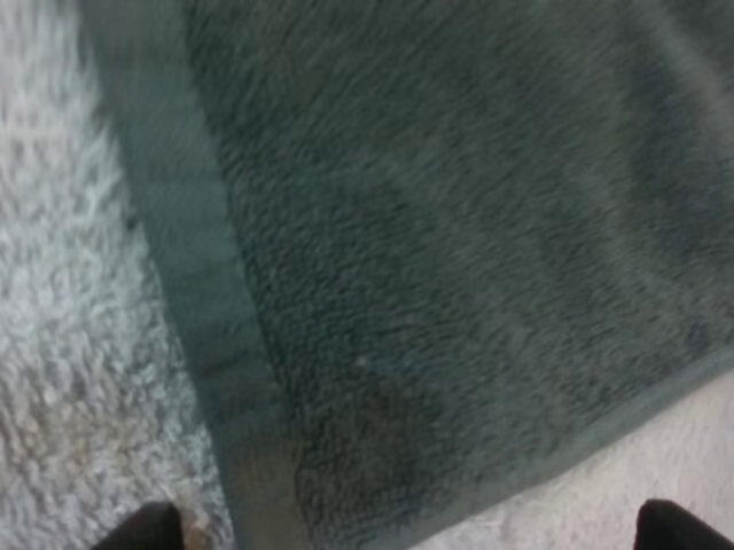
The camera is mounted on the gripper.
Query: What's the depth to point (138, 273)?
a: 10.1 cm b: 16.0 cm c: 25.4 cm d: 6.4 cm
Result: a
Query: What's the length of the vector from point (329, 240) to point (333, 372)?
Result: 2.4 cm.
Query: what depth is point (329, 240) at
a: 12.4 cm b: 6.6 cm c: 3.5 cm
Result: a
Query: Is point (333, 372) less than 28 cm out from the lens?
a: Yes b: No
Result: a
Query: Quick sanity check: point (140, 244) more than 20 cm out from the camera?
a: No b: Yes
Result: a
